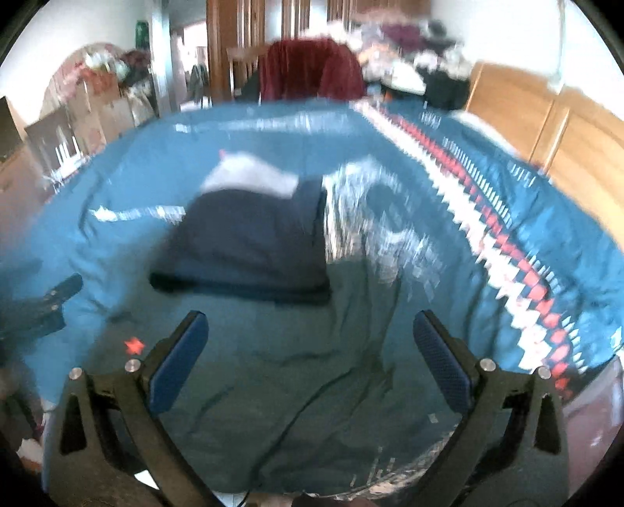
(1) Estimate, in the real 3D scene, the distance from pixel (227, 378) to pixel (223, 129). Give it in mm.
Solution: Roughly 894 mm in a straight line.
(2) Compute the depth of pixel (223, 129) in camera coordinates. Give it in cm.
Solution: Around 82 cm.
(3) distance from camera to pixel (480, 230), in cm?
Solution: About 40 cm from the camera.
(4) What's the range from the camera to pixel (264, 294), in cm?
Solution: 30 cm, roughly.
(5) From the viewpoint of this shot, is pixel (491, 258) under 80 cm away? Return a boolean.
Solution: True
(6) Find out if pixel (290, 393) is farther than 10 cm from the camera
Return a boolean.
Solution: True
